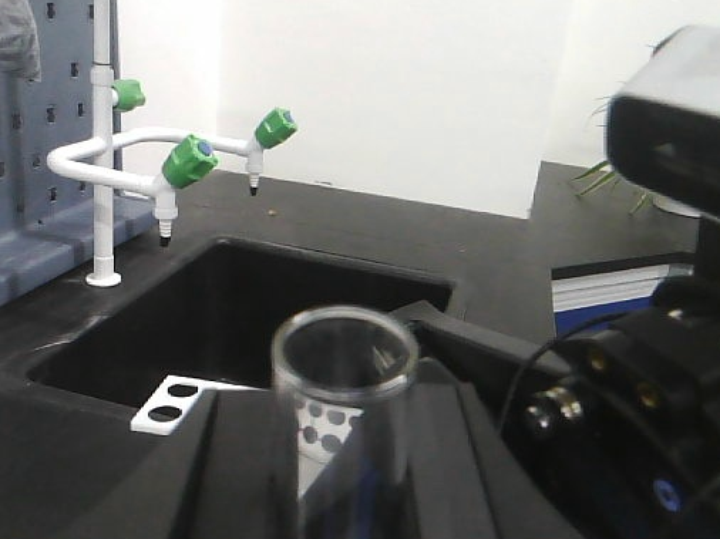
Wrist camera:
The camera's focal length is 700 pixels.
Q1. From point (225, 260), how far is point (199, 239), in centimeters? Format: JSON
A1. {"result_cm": 5.2}

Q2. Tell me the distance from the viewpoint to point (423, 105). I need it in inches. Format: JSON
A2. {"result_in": 54.4}

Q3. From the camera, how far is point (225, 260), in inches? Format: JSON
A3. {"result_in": 43.9}

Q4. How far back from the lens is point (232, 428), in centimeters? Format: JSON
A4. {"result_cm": 10.8}

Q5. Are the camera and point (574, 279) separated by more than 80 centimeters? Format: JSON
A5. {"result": true}

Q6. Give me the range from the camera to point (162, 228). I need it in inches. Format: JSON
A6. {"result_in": 28.7}

